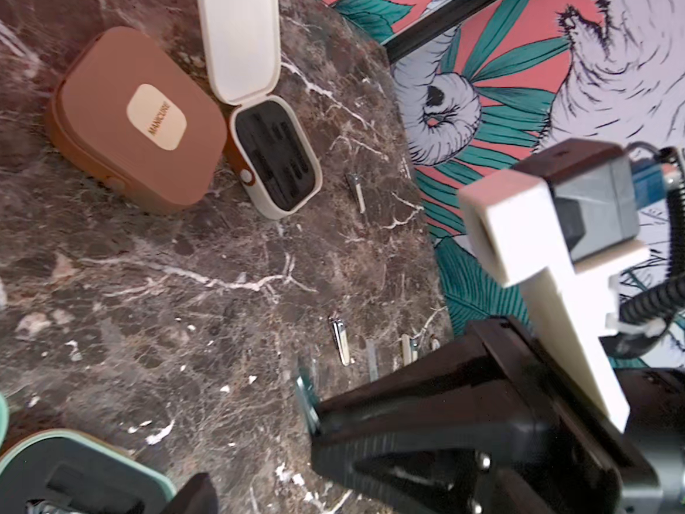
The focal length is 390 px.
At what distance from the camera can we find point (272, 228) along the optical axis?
1.331 ft

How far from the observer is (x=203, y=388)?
1.000 feet

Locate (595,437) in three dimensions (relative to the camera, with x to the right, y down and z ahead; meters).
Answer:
(0.084, 0.057, 0.128)

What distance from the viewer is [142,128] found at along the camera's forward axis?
0.285 m

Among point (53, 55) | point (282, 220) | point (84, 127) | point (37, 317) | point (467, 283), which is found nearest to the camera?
point (37, 317)

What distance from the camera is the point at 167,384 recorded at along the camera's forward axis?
28.4 cm

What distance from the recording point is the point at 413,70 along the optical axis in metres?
0.804

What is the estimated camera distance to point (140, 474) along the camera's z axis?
242 millimetres

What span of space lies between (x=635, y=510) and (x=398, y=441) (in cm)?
7.3

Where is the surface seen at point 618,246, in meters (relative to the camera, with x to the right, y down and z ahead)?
(0.087, -0.003, 0.122)

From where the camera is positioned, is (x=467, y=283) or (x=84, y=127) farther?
(x=467, y=283)

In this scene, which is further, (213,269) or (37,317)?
(213,269)

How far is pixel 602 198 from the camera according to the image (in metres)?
0.117

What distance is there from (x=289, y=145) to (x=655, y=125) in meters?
0.552

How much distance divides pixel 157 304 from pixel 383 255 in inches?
13.66

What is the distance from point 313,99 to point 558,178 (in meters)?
0.450

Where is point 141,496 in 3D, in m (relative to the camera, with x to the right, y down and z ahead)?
(-0.123, 0.138, 0.241)

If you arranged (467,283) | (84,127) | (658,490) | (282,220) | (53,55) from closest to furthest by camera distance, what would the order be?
(658,490) → (84,127) → (53,55) → (282,220) → (467,283)

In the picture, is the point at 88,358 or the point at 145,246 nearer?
the point at 88,358

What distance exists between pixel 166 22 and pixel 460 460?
1.296ft

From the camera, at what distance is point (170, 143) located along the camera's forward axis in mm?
301

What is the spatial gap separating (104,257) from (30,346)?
6.7 cm

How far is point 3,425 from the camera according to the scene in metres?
0.191
